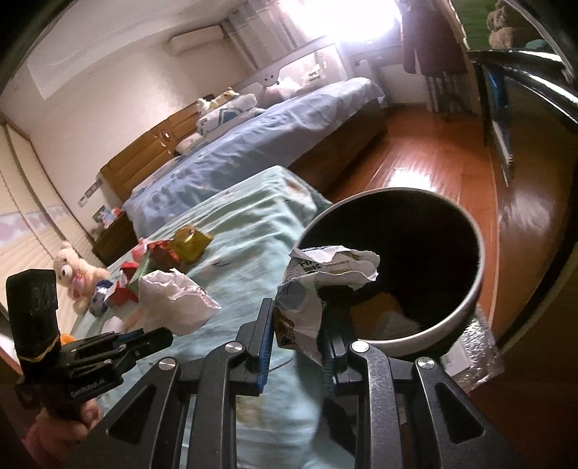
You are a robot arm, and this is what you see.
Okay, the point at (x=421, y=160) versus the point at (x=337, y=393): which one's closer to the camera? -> point at (x=337, y=393)
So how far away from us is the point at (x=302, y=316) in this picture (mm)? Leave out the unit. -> 103
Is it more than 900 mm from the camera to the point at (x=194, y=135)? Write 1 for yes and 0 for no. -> 1
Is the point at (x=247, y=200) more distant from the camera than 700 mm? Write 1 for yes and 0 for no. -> 0
